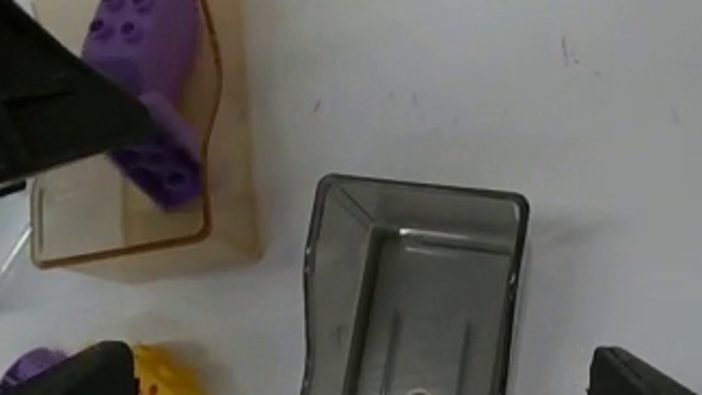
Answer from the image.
Operator: how far from the amber bin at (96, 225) are the gripper tips right now
[centimetres] Digits only.
Robot: 24.6
